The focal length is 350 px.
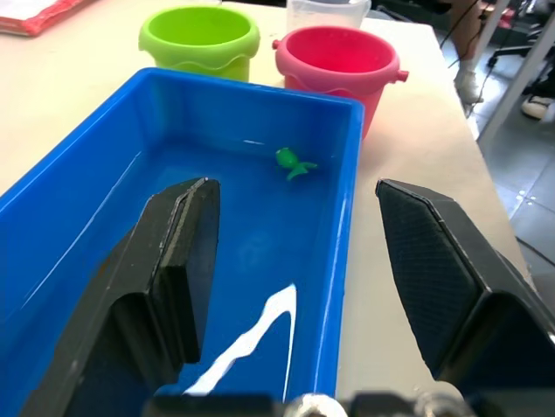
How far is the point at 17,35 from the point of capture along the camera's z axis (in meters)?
0.525

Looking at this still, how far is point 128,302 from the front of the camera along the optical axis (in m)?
0.054

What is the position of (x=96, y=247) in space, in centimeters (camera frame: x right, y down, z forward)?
(-12.7, 2.8, 24.0)

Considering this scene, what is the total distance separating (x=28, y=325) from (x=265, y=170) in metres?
0.202

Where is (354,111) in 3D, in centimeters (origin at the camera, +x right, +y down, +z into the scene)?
(6.0, -7.5, 26.6)

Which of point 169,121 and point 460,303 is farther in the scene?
point 169,121

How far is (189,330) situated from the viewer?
64 millimetres

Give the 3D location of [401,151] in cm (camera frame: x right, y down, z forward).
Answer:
(13.5, -6.2, 37.1)

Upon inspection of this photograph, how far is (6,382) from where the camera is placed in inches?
7.11

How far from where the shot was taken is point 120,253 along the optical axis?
59mm

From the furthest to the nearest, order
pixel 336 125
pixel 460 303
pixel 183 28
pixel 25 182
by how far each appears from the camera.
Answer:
pixel 183 28 → pixel 336 125 → pixel 25 182 → pixel 460 303

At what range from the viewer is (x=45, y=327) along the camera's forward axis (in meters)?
0.200

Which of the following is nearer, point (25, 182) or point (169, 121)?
point (25, 182)

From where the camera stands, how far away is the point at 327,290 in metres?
0.160

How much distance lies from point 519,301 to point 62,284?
0.244 meters

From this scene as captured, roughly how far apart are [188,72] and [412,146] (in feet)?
0.813

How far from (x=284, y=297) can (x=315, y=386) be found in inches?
3.68

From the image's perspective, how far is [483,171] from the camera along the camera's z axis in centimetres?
35.7

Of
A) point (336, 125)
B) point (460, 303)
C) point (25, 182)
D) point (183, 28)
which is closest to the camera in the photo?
point (460, 303)

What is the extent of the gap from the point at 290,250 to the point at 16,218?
6.72 inches

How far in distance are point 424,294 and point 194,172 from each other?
26.7 centimetres

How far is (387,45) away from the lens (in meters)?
0.333
